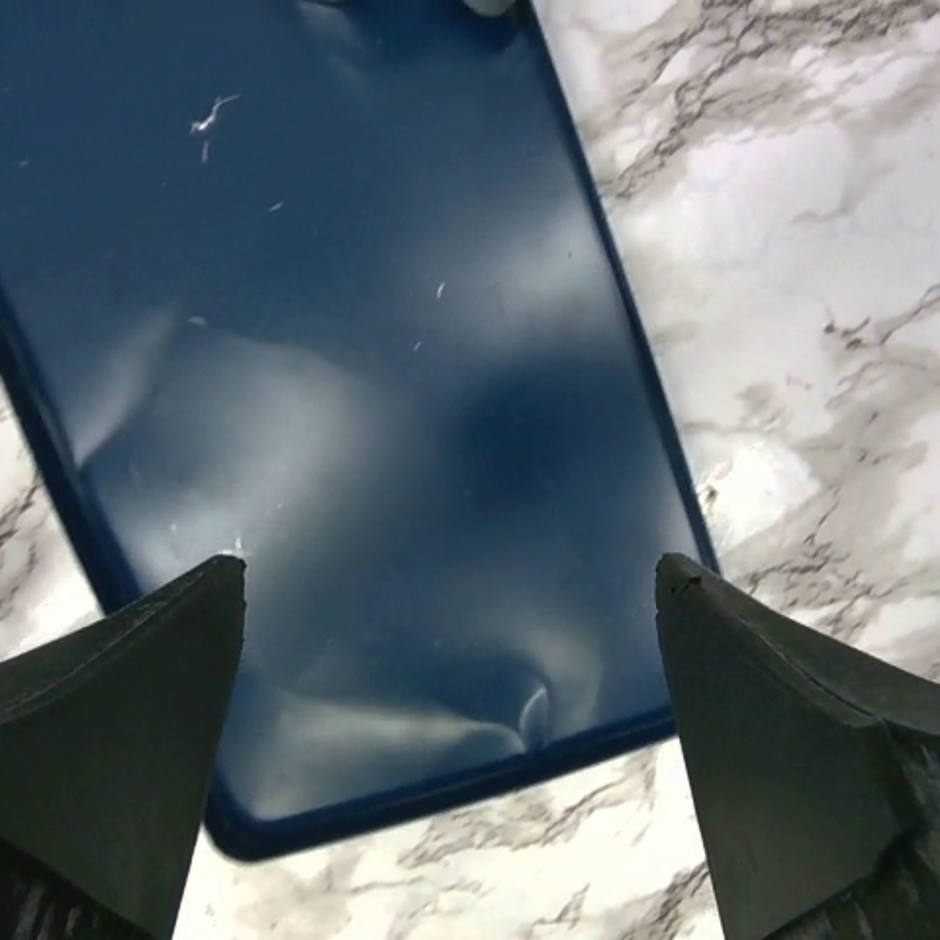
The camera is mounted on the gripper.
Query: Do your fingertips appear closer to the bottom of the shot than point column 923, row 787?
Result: No
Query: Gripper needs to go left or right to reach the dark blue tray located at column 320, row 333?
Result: Left
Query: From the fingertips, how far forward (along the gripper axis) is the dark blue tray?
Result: Roughly 5.2 inches
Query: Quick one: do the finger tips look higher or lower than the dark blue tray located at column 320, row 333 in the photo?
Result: Lower
